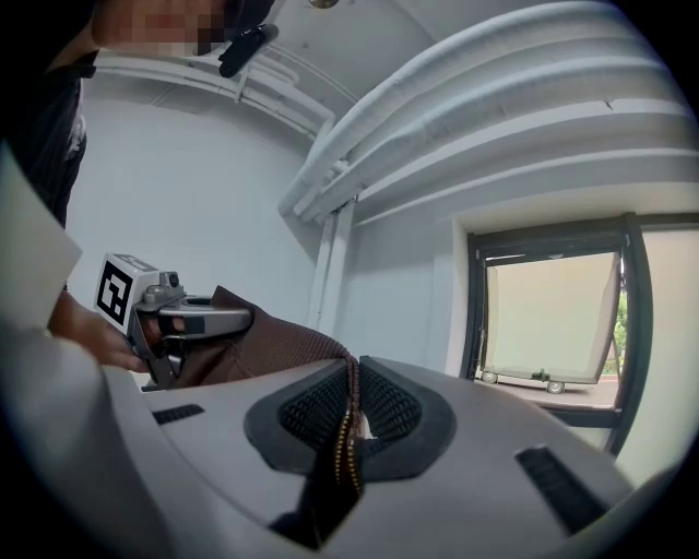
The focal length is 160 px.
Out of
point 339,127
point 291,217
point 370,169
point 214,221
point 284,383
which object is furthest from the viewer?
point 291,217

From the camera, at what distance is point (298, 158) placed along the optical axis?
1.398m

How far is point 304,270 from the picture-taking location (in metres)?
1.418

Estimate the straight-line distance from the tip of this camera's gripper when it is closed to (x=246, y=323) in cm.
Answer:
11.3

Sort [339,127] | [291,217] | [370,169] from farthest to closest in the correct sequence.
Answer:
[291,217] > [370,169] > [339,127]

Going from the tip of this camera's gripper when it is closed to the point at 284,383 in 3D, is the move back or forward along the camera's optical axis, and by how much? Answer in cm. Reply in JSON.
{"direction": "back", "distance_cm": 3.3}

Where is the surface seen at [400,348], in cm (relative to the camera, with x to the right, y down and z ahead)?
(24.3, 35.4, 77.9)

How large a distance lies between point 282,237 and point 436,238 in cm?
115.3

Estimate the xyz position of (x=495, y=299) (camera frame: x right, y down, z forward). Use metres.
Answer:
(0.849, 0.125, 0.795)

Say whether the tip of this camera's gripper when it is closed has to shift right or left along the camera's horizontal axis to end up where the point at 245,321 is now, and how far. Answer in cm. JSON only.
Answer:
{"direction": "left", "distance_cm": 10.5}

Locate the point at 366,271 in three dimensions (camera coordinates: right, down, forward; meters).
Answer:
(0.097, -0.050, 1.099)

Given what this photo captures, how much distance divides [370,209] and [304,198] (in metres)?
0.583

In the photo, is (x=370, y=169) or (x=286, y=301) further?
(x=286, y=301)

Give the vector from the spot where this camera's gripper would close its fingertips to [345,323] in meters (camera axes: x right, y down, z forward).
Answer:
(-0.038, 0.269, 1.049)

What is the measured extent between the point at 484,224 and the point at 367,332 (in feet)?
2.920

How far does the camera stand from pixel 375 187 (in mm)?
985

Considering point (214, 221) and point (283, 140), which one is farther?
point (283, 140)

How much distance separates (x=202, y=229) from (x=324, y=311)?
3.440ft

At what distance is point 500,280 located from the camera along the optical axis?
2.568 ft

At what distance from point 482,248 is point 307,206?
1.248 m

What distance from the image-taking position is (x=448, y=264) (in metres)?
0.666

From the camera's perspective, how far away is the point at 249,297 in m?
1.116

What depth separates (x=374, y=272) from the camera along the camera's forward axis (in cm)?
104.2

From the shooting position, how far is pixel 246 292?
3.618 feet

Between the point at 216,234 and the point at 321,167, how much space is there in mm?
884

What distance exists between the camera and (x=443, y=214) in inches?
28.40
